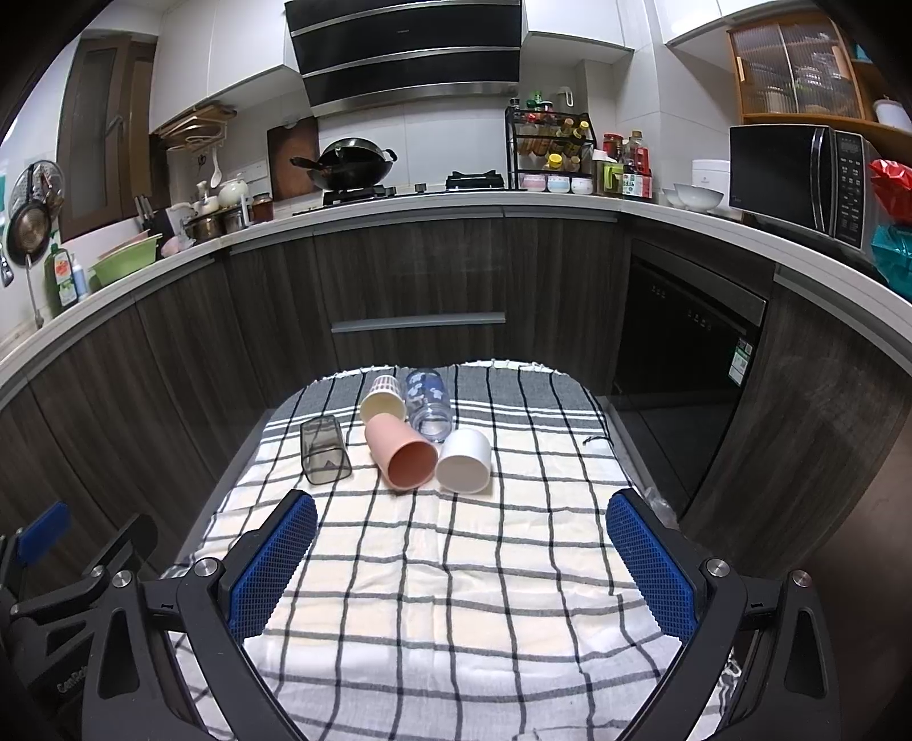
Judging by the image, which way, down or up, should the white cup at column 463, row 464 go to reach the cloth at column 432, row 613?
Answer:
down
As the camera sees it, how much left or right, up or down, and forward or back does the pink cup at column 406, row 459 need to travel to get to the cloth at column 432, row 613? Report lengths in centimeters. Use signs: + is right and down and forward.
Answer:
[+4.3, +12.7, -15.8]
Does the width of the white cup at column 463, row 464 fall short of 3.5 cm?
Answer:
no
